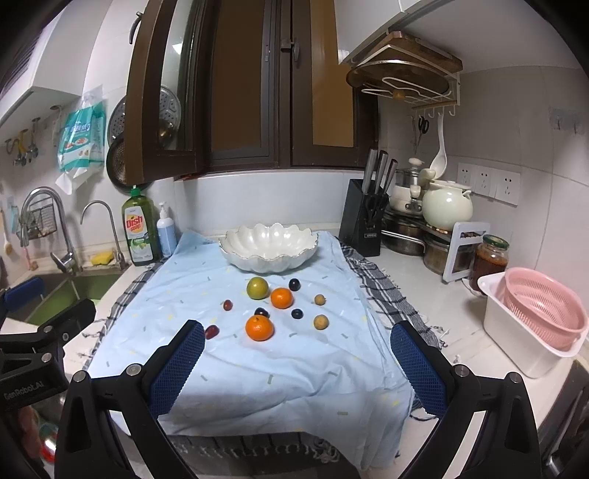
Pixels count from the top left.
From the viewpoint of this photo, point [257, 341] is thirty-six centimetres away.
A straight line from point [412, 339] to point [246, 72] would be one hundred one centimetres long.
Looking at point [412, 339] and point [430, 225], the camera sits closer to point [412, 339].
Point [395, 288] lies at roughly fifty-one centimetres from the camera.
